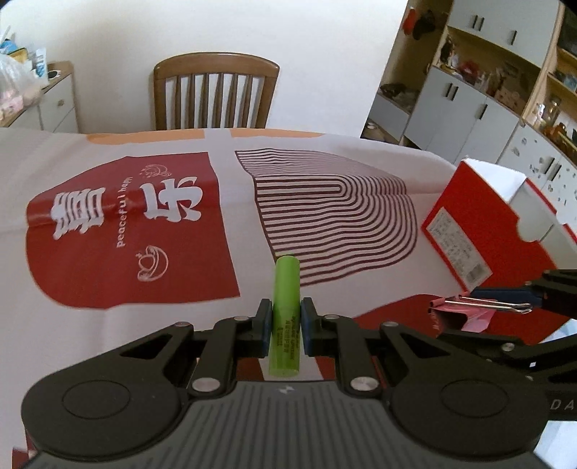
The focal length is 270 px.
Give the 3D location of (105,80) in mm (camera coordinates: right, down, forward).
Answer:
(-642, -569, 675)

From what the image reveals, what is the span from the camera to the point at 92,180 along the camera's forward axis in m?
0.240

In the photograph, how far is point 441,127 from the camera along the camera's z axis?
1934mm

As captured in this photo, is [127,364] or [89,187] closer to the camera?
[127,364]

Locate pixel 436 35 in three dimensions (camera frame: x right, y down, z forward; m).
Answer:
(1.579, -2.133, 1.862)

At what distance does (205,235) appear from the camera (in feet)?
0.773

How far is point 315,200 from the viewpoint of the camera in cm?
29.7

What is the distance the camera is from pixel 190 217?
0.802ft

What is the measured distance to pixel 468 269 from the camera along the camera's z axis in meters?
0.251

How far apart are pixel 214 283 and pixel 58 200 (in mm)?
188

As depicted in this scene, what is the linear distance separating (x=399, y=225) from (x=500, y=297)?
0.175m

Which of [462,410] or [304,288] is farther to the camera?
[304,288]

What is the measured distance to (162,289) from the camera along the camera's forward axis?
188mm

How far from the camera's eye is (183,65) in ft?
2.337

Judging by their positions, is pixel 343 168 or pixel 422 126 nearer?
pixel 343 168

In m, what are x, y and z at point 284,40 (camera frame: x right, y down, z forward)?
(-0.003, -0.750, 0.811)

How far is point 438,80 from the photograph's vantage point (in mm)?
1810

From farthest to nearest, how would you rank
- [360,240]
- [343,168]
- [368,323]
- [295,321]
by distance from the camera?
[343,168], [360,240], [368,323], [295,321]

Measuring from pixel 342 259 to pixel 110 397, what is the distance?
22.5 cm

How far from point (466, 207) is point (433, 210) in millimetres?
50

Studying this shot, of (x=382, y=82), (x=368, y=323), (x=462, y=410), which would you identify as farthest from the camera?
(x=382, y=82)

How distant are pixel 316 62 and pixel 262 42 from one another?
243 millimetres

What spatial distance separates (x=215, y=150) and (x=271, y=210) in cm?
13.8
